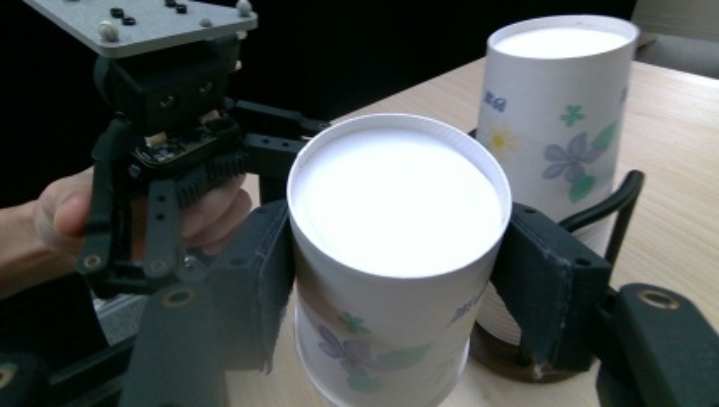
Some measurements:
Q: Where along the depth axis is the surface at (699, 226), counting from the camera? Roughly is fine. Say it as you would aloud.
A: twenty-eight centimetres
Q: The surface at (499, 333) — depth? Roughly is fine. Say it as you would aloud.
A: twenty-three centimetres
Q: Please tell me the depth of the surface at (182, 270) as seen from the camera. Roughly is fine. Say it as you would aloud.
A: thirteen centimetres
Q: Is it the case that the surface at (477, 304) is closer to the camera than the surface at (134, 207)? Write 1 for yes and 0 for no.
A: 1
